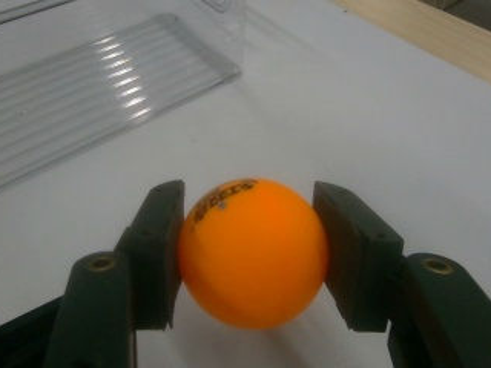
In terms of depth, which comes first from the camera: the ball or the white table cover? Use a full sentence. In the comparison between the ball and the white table cover, the closer to the camera is the ball.
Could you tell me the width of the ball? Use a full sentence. The real width of the ball is roughly 1.4 inches.
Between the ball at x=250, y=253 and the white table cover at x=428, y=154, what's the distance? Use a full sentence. The white table cover lies at a distance from the ball of about 5.9 inches.
